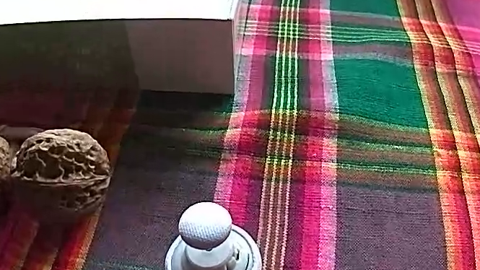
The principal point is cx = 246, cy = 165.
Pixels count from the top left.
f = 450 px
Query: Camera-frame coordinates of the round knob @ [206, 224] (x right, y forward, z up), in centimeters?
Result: (-0.9, 10.1, -1.3)
